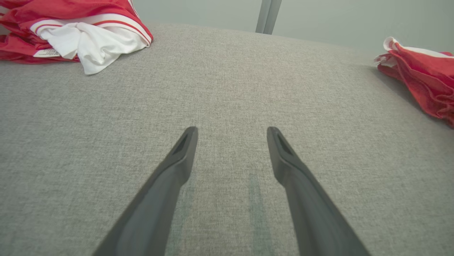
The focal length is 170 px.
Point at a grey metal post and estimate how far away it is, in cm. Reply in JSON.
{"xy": [268, 16], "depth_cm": 63.1}
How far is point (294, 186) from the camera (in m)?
0.070
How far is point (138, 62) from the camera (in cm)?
21.2
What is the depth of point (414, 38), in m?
0.698
